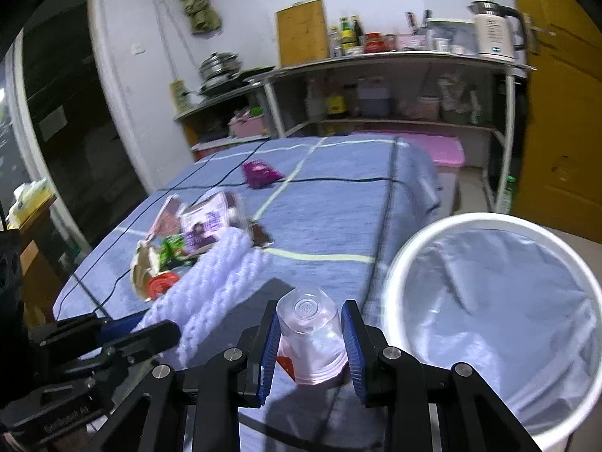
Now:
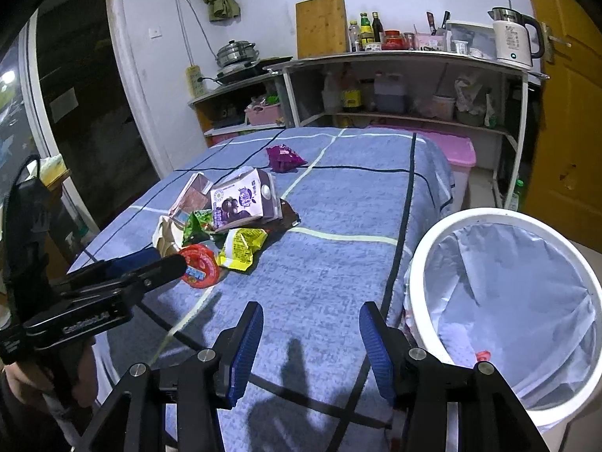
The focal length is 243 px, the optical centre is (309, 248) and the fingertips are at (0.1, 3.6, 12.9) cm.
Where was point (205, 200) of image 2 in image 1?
[179, 224]
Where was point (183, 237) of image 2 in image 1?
[159, 262]
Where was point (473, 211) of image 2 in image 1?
[457, 218]
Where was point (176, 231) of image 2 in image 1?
[153, 256]
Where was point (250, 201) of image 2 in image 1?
[218, 225]
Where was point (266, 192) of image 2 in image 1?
[232, 215]
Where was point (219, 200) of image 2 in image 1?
[189, 224]
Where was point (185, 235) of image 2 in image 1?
[161, 260]
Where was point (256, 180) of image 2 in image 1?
[222, 203]
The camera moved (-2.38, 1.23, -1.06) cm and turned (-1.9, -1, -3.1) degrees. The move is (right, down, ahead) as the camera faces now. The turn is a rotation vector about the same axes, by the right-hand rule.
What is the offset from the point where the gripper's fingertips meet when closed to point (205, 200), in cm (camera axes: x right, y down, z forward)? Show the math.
Match in image 1: (179, 224)
Lens distortion: too large to triangulate
Depth ≈ 29.5 cm
Right of the camera ≈ -13.6 cm
Down from the camera ≈ -6.3 cm
From the fingertips = (right, down, depth) − fingertips = (-13.6, -6.3, 29.5) − (0.1, 3.6, 12.9) = (-13.7, -9.9, 16.6) cm
Between the fingers? no
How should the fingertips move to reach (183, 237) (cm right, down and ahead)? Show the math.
Match in image 1: (159, 262)
Lens distortion: too large to triangulate
Depth ≈ 26.7 cm
Right of the camera ≈ -15.3 cm
Down from the camera ≈ -1.3 cm
From the fingertips = (right, down, depth) − fingertips = (-15.3, -1.3, 26.7) − (0.1, 3.6, 12.9) = (-15.4, -4.9, 13.8) cm
Between the fingers? no
